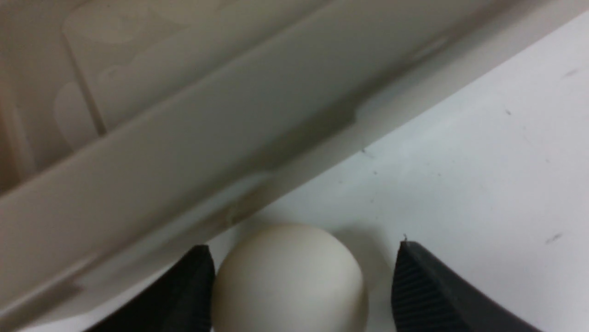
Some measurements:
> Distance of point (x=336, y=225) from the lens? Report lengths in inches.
5.4
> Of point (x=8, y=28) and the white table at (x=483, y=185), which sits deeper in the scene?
point (x=8, y=28)
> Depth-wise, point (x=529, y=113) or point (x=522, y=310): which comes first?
point (x=522, y=310)
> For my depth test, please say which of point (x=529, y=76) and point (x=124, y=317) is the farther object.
point (x=529, y=76)
